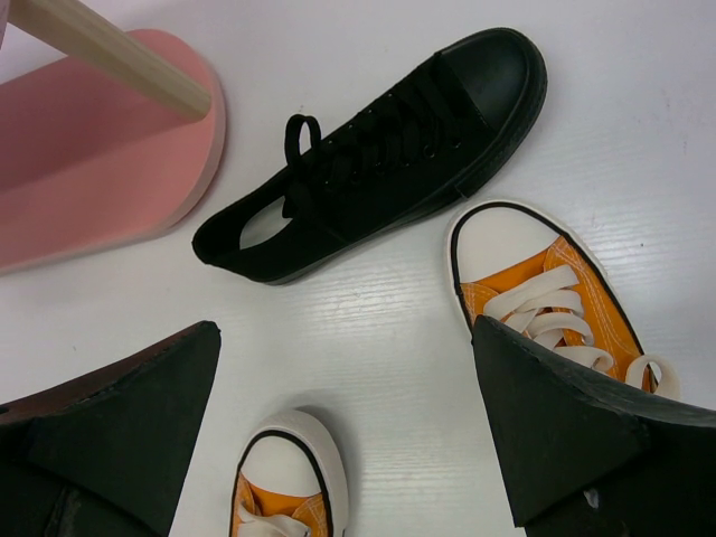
Operator: how much left or right till im lined up with the orange shoe at (x=289, y=489)
Answer in millimeters.
Robot: 41 mm left
Operator: Would the tool's pointing direction hit within 30 mm of the black shoe at (x=431, y=140)? Return a boolean.
Robot: false
Operator: The black shoe at (x=431, y=140) — depth, in millimeters?
Robot: 272 mm
